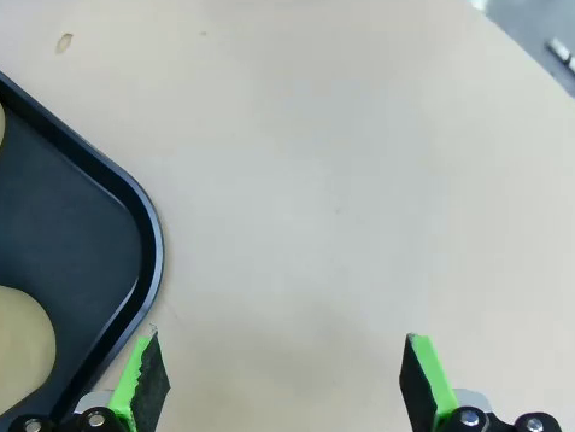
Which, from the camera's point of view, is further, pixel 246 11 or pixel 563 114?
pixel 563 114

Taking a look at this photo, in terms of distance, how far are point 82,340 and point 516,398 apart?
0.29m

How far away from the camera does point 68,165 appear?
0.784 feet

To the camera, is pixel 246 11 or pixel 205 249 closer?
pixel 205 249

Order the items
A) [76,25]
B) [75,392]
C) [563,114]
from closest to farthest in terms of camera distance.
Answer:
[75,392]
[76,25]
[563,114]

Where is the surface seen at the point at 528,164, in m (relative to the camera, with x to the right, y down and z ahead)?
(0.179, -0.039, 0.291)

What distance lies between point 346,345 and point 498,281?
4.55 inches

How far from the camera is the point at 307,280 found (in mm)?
254

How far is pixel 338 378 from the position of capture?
0.25m

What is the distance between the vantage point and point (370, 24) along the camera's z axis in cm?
29.0

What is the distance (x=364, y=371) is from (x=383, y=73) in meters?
0.20

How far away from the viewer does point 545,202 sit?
0.29 m

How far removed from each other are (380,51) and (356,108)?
5.0 cm

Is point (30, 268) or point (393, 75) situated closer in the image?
point (30, 268)

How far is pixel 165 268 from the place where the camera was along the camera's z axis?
0.24m

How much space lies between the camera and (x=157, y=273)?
9.07 inches

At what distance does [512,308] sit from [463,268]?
50 millimetres

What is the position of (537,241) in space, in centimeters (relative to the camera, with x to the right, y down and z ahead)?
(18.1, 1.8, 28.2)

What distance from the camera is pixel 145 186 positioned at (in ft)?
0.81

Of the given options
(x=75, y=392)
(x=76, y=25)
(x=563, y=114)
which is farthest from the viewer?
(x=563, y=114)

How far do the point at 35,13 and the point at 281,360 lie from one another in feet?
0.95

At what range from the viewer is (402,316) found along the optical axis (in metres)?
0.26

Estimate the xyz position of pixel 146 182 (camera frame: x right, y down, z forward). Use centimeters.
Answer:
(-8.3, -2.0, 24.8)
